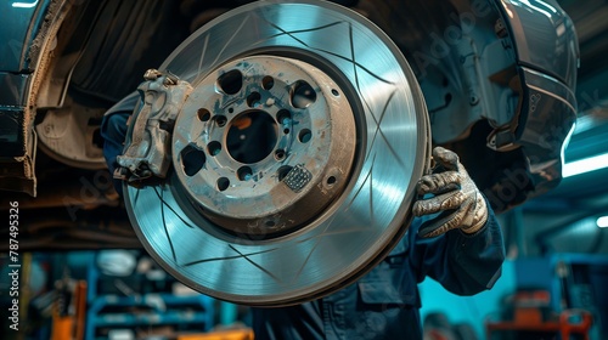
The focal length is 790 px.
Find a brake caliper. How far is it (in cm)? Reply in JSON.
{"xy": [152, 128], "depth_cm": 99.1}
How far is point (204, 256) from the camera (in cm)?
96.0
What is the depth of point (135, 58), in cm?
131.7
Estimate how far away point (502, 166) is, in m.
1.250
